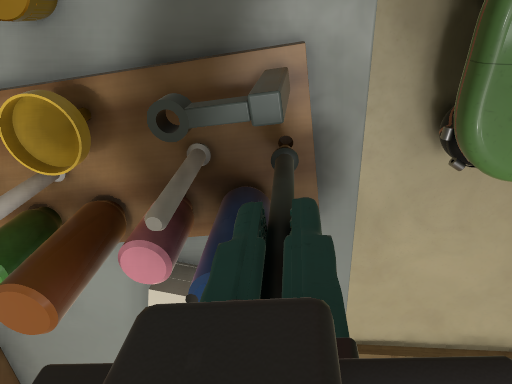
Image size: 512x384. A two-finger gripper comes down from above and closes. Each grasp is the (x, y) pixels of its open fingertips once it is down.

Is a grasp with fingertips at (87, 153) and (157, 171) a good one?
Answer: No

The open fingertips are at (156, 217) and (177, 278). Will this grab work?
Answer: No

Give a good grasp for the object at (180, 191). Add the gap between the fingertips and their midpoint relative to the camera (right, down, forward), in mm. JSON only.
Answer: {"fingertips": [[139, 183], [206, 206]], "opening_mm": 40, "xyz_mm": [-48, 2, 204]}

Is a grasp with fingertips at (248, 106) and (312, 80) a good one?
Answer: No

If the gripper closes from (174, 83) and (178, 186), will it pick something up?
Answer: No

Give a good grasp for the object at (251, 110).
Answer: [[220, 70], [229, 130]]

